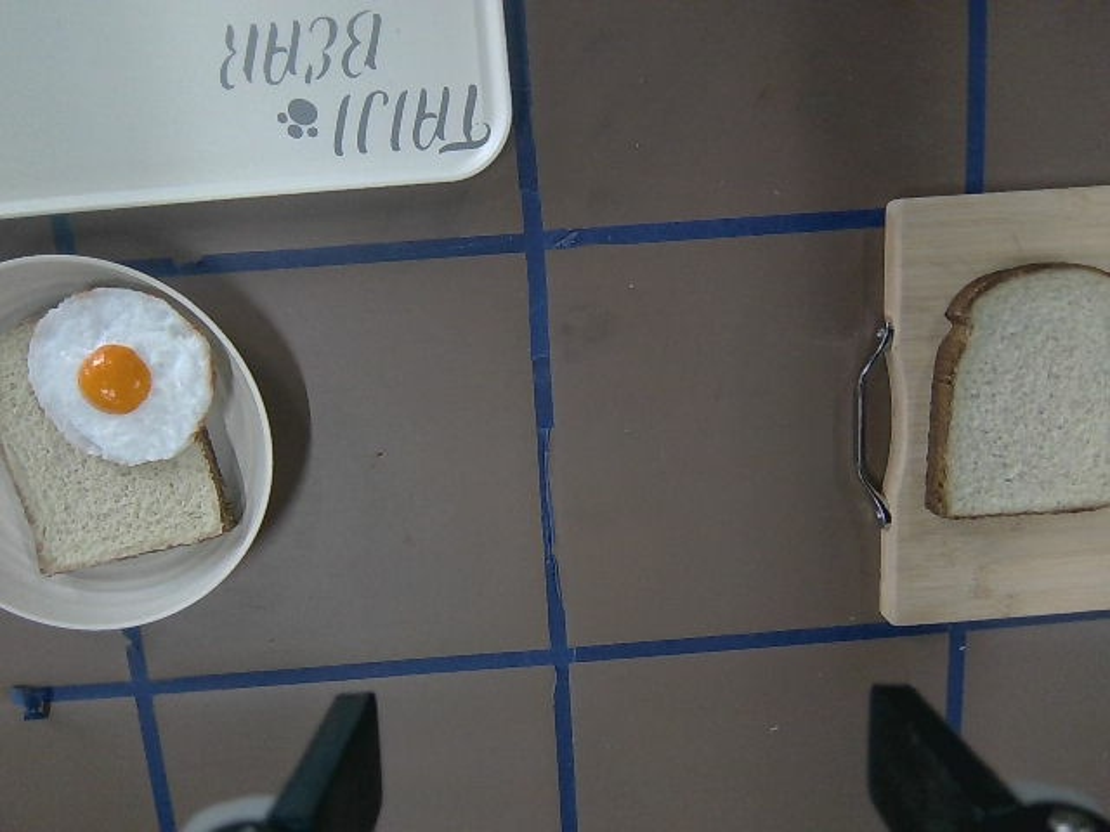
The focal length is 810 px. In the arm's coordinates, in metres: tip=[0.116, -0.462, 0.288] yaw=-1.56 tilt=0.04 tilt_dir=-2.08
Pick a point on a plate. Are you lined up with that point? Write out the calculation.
Plate: pixel (141, 590)
Spot straight below the gripper: (564, 452)
Gap right in the picture ≈ -0.233 m
Gap up in the picture ≈ -0.068 m
Picture right, in the arm's axes = (cos(yaw), sin(yaw)) = (cos(-1.56), sin(-1.56)) = (0.011, -1.000)
Picture up, in the arm's axes = (-sin(yaw), cos(yaw)) = (1.000, 0.011)
Move = gap right · picture right + gap up · picture up = -0.233 · (0.011, -1.000) + (-0.068) · (1.000, 0.011) = (-0.071, 0.232) m
Goal = tip + move = (0.116, -0.462) + (-0.071, 0.232) = (0.045, -0.230) m
Length of the move = √((-0.071)² + 0.232²) = 0.243 m
Lined up (within 0.02 m)? 0.243 ≥ 0.02, so no
